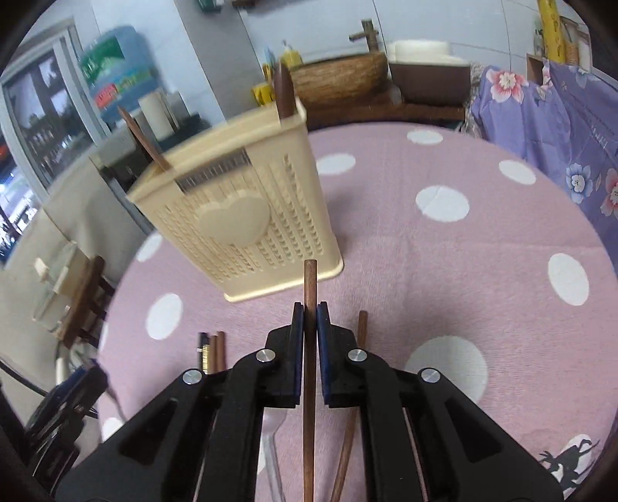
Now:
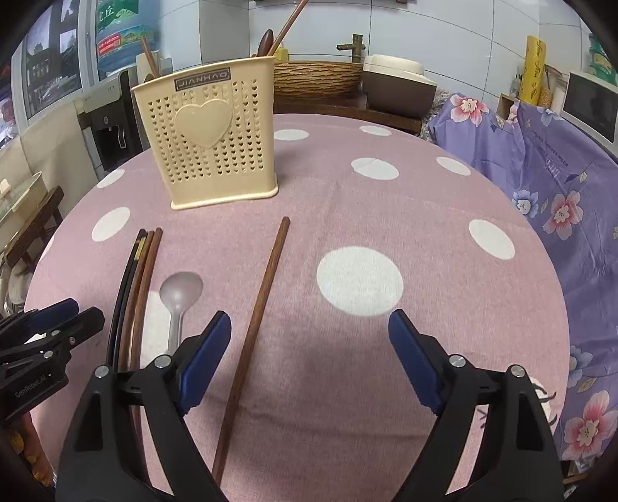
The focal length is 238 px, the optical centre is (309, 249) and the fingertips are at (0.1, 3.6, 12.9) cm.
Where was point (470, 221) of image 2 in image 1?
[548, 261]
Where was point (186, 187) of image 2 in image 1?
[237, 282]
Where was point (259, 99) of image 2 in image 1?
[298, 178]
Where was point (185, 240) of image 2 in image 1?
[254, 347]
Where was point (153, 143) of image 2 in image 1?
[183, 250]
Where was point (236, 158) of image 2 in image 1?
[289, 248]
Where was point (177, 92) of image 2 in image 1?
[186, 194]
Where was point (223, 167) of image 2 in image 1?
[275, 259]
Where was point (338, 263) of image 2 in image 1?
[424, 364]
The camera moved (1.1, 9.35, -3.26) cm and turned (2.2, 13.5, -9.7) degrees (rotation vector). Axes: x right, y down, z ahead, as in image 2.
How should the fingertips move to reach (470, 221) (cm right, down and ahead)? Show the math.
In image 1: (548, 261)
Lens distortion: too large to triangulate
Depth by eye ≈ 24.4 cm
Right of the camera ≈ 19.8 cm
Down from the camera ≈ -3.4 cm
From the fingertips = (right, down, depth) - fingertips = (19.8, -3.4, 24.4) - (0.1, 3.6, 12.9) = (19.7, -7.0, 11.5) cm
If I closed now, would that point be between the fingertips? no
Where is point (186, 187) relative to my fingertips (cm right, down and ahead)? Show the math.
In image 1: (237, 282)
Lens distortion: too large to triangulate
Depth by eye ≈ 23.4 cm
Right of the camera ≈ -13.8 cm
Down from the camera ≈ -7.0 cm
From the fingertips = (right, down, depth) - fingertips = (-13.8, -7.0, 23.4) - (0.1, 3.6, 12.9) = (-13.9, -10.6, 10.5) cm
If I closed now, would that point be between the fingertips? no
